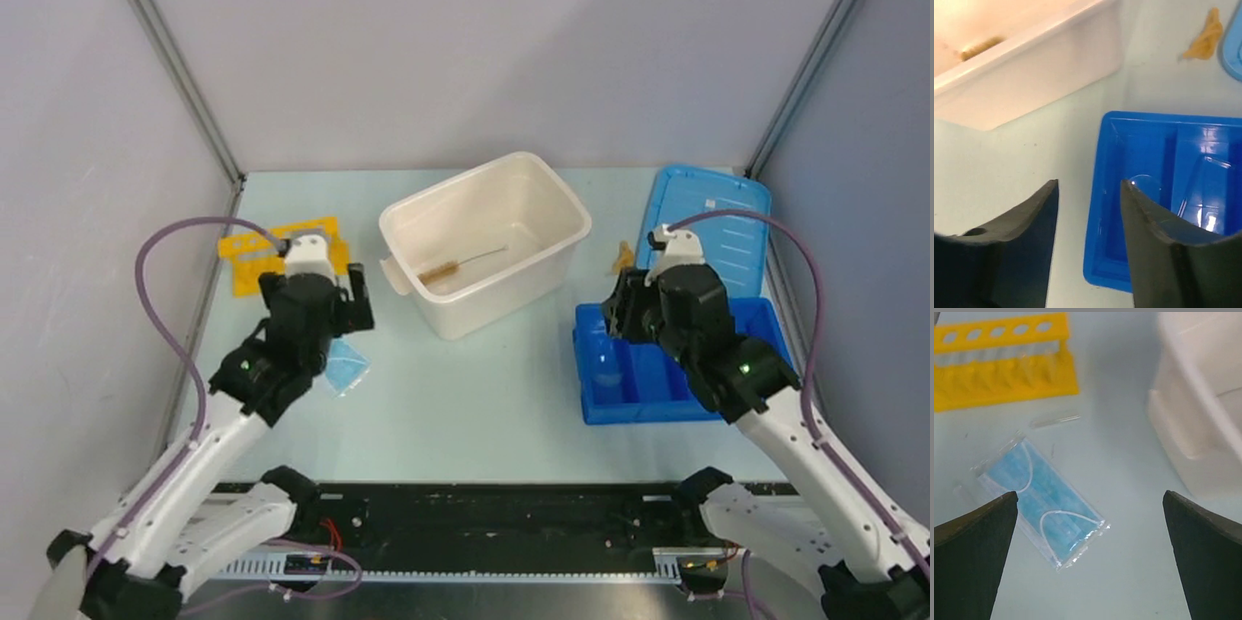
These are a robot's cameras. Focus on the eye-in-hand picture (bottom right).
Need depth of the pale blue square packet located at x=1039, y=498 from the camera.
It's roughly 36.8 centimeters from the lens.
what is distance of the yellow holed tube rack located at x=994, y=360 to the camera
Maybe 41.6 centimeters.
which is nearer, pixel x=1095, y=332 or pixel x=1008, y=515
Pixel x=1008, y=515 is closest.
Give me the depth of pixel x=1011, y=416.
Estimated at 40.5 centimeters.
